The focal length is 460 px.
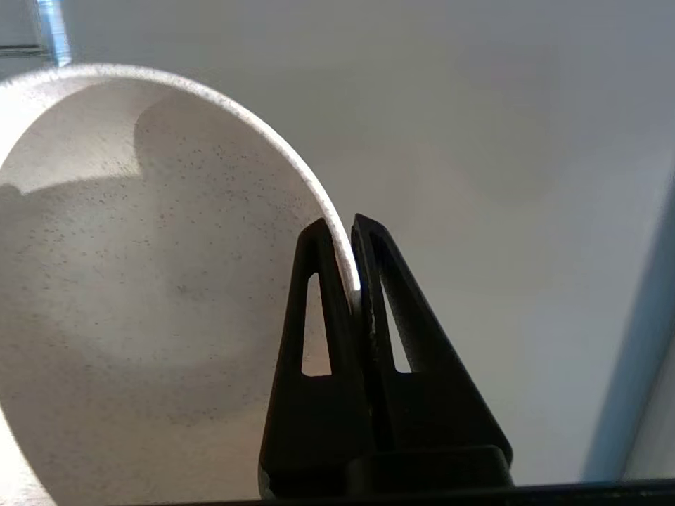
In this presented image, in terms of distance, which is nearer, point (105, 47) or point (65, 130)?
point (65, 130)

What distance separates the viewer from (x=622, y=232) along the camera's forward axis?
0.190 m

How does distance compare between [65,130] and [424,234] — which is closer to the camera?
[65,130]

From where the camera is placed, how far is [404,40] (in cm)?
18.1

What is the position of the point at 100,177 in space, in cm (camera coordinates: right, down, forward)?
(-8.2, -2.6, 15.3)

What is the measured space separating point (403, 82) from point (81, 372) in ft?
0.559

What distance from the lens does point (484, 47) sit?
17.5 centimetres

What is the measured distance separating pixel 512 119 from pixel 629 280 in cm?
8.5

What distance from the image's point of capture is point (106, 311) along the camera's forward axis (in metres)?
0.168

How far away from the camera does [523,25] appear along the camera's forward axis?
16.9 centimetres

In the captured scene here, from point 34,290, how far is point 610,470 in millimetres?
282

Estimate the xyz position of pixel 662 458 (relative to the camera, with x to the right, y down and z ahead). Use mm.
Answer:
(148, 94, 214)

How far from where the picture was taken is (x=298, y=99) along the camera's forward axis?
0.202 meters

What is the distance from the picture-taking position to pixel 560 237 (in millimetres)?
197

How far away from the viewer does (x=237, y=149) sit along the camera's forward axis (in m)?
0.141

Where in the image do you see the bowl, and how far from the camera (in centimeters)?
(143, 280), 16.8 centimeters

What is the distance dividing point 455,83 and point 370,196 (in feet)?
0.194
